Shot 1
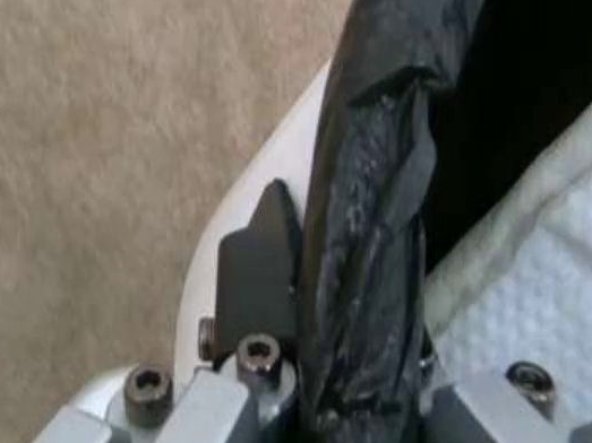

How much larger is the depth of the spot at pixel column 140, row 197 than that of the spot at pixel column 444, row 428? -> 35.0 centimeters, approximately.
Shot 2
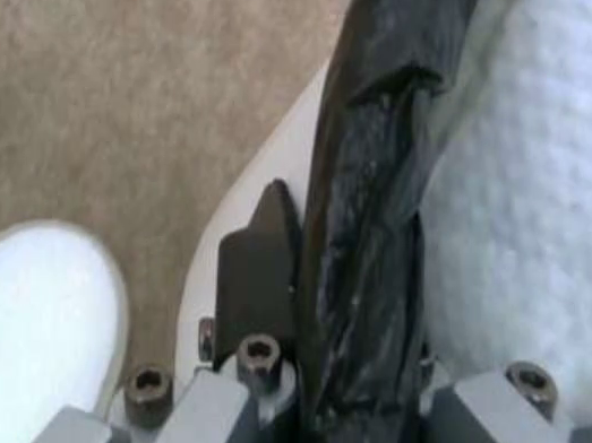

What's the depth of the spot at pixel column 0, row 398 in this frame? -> The spot at pixel column 0, row 398 sits about 28.8 centimeters away.
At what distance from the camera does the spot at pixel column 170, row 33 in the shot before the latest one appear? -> Depth: 51.2 centimeters.
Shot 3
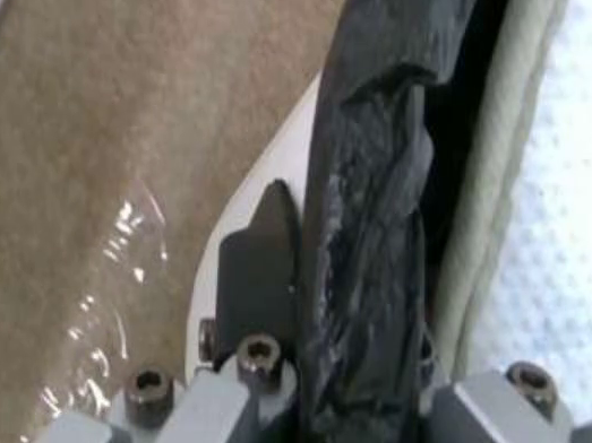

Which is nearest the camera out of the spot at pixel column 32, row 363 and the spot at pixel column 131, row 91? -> Going with the spot at pixel column 32, row 363.
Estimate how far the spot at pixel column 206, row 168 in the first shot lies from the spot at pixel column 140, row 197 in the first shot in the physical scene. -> Around 6.7 centimeters.
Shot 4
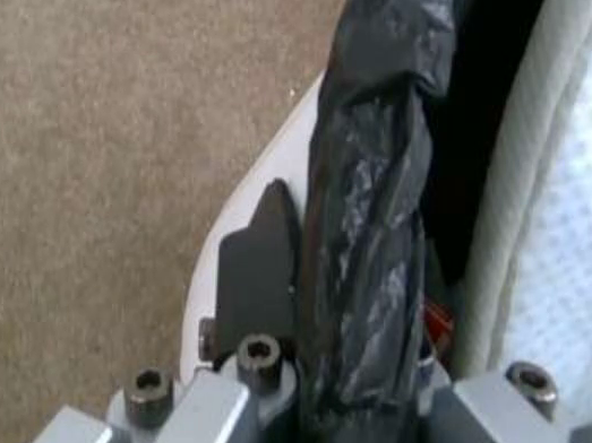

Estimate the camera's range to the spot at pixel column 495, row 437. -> The depth is 8.3 centimeters.
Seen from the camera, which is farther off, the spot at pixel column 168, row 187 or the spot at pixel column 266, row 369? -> The spot at pixel column 168, row 187, it's more distant.
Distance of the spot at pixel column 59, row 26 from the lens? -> Somewhere near 46.7 centimeters.
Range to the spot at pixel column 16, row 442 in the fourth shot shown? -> Its depth is about 34.6 centimeters.
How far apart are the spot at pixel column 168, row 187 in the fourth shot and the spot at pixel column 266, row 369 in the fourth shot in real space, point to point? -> Around 35.7 centimeters, point to point.
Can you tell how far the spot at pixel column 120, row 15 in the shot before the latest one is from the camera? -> It's about 46.6 centimeters away.
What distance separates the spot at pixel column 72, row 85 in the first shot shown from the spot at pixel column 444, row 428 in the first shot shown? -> Straight line: 42.3 centimeters.
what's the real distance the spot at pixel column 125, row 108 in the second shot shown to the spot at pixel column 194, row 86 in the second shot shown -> Just about 6.3 centimeters.
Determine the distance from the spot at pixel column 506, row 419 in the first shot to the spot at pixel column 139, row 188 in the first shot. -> It comes to 39.5 centimeters.
